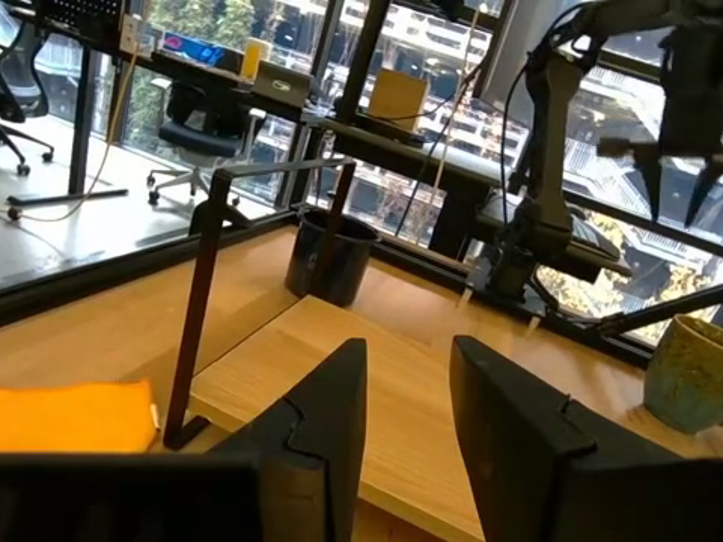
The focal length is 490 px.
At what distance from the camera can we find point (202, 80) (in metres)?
2.133

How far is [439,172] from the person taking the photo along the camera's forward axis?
1105 mm

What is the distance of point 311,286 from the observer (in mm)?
553

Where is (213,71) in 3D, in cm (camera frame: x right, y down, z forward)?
(-64.5, -86.7, 211.9)

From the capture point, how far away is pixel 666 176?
1.904ft

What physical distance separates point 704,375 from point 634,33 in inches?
17.82

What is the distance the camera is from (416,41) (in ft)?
8.687

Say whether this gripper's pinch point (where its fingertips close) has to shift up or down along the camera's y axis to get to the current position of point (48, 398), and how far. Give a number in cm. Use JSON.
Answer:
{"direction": "down", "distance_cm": 5.9}

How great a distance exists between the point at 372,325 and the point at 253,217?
0.342m

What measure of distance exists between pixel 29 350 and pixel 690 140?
0.636 m

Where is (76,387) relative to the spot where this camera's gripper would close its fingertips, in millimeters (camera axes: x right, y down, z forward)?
(-199, 57, 210)

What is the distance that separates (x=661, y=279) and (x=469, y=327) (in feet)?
9.829

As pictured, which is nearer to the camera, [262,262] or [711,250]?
[262,262]

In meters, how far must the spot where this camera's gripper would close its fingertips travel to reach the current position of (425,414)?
0.255

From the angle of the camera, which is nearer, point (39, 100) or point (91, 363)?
point (91, 363)

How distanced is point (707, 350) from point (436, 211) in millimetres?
807

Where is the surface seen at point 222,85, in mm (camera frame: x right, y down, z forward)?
(-600, -800, 2100)

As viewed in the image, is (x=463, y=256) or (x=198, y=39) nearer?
(x=463, y=256)

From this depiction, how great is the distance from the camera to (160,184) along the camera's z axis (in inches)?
128.05

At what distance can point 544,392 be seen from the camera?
0.246 ft

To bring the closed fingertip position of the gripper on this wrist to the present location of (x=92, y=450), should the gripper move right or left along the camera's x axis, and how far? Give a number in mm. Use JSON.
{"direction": "left", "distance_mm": 165}

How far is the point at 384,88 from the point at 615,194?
212.1cm

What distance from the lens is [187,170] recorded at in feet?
11.540

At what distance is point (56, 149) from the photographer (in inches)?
126.89

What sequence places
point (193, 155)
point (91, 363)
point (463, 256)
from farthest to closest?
point (193, 155), point (463, 256), point (91, 363)

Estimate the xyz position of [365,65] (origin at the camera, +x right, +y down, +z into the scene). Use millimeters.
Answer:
(8, -487, 1157)

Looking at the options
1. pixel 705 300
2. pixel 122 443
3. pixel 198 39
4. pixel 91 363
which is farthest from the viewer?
pixel 198 39
